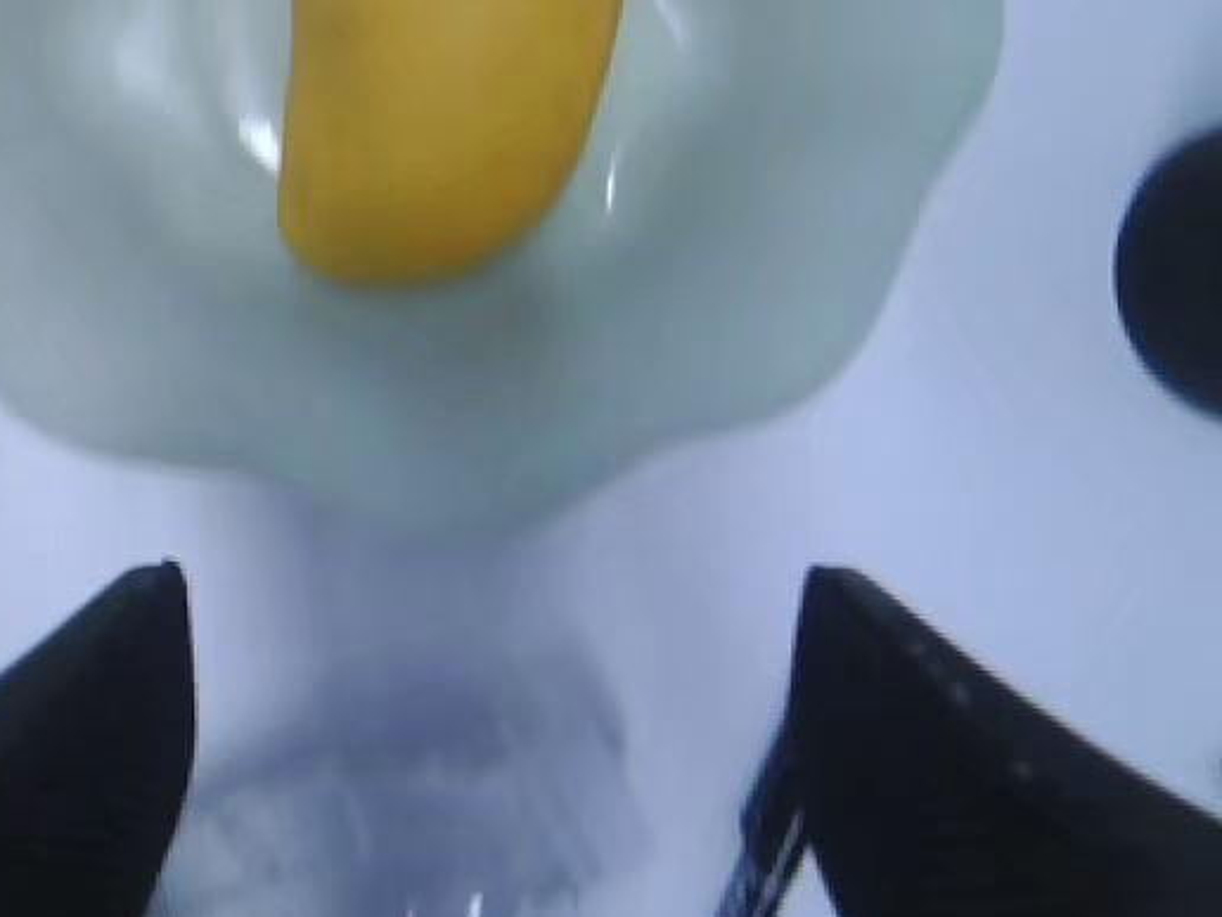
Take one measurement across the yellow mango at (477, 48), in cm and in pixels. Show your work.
True size ~ 5.7 cm
Edges: (291, 40), (615, 55)
Size in the image = sqrt((615 - 291)**2 + (55 - 40)**2) = 324 px
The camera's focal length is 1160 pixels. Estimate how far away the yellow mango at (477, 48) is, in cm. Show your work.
Distance = focal length * true size / size in the image = 1160 * 5.7 / 324 = 20.4 cm
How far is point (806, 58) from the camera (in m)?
0.228
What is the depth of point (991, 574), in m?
0.269
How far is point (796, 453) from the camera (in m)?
0.262
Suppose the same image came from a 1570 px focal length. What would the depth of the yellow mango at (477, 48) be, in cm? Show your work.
Distance = focal length * true size / size in the image = 1570 * 5.7 / 324 = 27.6 cm
